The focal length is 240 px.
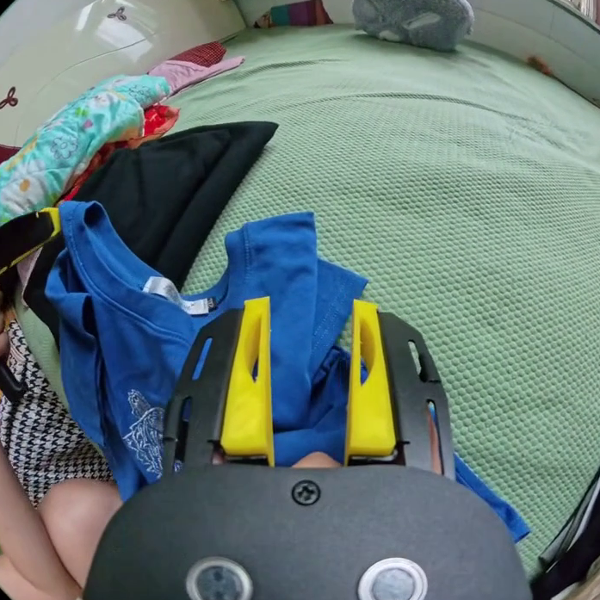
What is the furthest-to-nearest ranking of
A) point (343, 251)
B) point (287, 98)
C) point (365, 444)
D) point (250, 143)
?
point (287, 98), point (250, 143), point (343, 251), point (365, 444)

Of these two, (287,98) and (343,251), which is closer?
(343,251)

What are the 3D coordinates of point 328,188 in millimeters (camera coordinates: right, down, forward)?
(29, -117, 237)

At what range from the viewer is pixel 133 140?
394 millimetres

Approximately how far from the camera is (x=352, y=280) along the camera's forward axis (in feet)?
0.620

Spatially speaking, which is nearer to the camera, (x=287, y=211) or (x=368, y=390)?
(x=368, y=390)

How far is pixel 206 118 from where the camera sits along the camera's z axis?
0.402m

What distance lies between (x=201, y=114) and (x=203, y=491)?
62.6 cm

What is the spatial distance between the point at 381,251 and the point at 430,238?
0.049 metres

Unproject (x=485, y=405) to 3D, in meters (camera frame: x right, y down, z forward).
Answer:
(0.140, 0.078, 0.138)

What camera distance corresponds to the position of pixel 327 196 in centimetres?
23.4

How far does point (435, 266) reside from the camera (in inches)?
7.34

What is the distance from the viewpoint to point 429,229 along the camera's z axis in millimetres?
200

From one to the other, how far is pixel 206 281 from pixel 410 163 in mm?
254

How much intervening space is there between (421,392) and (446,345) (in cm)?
11.8

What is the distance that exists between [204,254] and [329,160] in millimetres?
175

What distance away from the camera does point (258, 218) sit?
0.240 m

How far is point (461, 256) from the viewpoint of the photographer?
0.604 feet

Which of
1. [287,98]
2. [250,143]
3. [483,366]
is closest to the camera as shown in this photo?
[483,366]

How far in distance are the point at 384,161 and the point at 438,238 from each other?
11.3 centimetres

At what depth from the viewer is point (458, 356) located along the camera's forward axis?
0.515ft

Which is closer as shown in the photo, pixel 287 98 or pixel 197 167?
pixel 197 167

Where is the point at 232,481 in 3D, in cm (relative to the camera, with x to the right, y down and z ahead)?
(-1.6, 4.1, 4.5)
